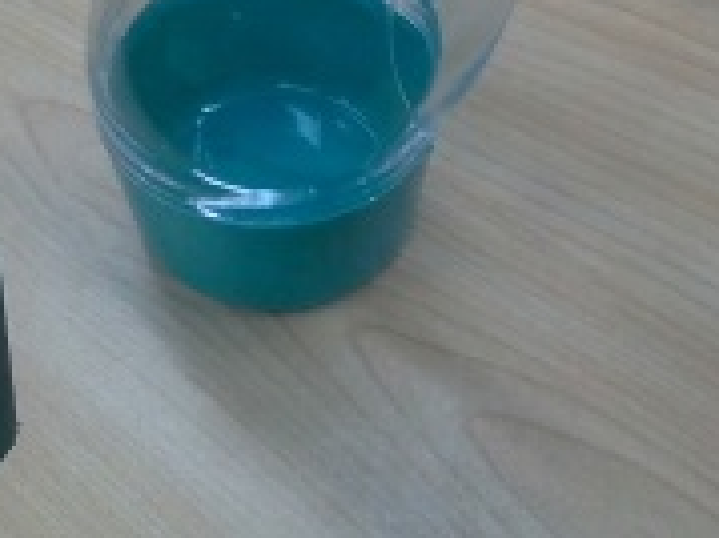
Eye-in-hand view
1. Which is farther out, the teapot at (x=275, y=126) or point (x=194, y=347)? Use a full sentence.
Given the teapot at (x=275, y=126) and point (x=194, y=347), the farther one from the lens is point (x=194, y=347).
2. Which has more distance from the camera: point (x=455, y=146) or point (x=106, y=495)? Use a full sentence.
Between point (x=106, y=495) and point (x=455, y=146), the object deeper in the scene is point (x=455, y=146).
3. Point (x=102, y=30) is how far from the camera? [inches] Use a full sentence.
The camera is separated from point (x=102, y=30) by 5.4 in.
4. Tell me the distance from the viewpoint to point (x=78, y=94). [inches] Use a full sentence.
The depth at point (x=78, y=94) is 8.2 in.
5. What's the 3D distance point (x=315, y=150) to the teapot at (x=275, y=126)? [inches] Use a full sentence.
A string stretched from point (x=315, y=150) to the teapot at (x=275, y=126) would measure 0.3 in.
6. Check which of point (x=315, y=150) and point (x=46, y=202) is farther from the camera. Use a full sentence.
Seen from the camera, of point (x=315, y=150) and point (x=46, y=202) the further one is point (x=46, y=202).
